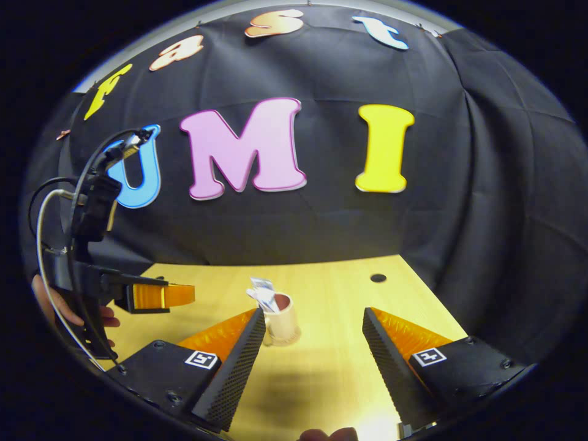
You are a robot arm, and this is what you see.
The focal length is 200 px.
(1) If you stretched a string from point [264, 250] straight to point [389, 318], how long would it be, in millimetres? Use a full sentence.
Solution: Point [264, 250] and point [389, 318] sit about 588 millimetres from each other.
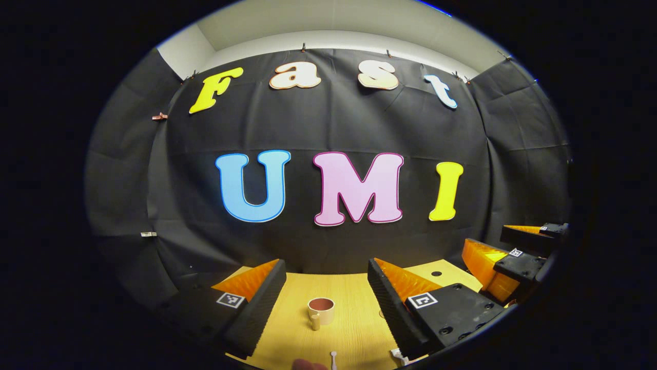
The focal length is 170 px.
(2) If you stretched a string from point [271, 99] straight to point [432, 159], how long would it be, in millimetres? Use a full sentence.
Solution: Point [271, 99] and point [432, 159] sit about 734 millimetres from each other.
